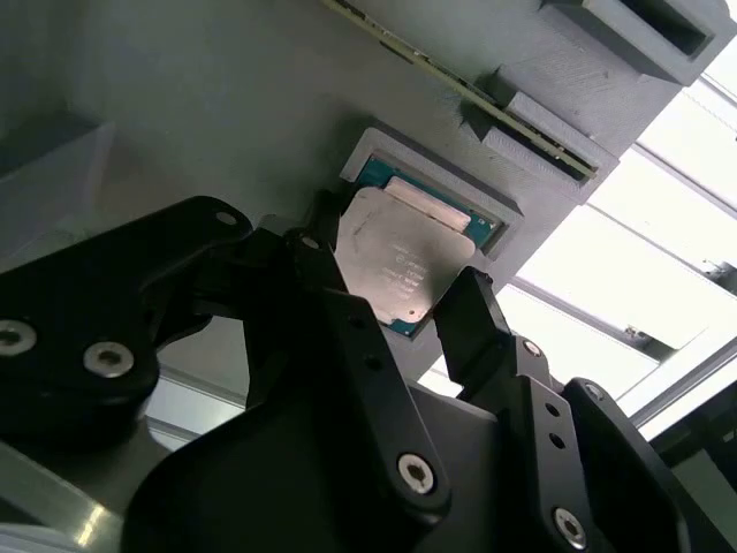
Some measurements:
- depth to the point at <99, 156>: 6 inches.
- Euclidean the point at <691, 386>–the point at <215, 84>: 9 inches.
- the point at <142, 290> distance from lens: 3 inches.
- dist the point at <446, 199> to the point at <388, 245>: 1 inch.
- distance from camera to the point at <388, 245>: 6 inches.
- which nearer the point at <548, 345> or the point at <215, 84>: The point at <215, 84>.
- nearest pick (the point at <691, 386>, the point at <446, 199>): The point at <446, 199>.
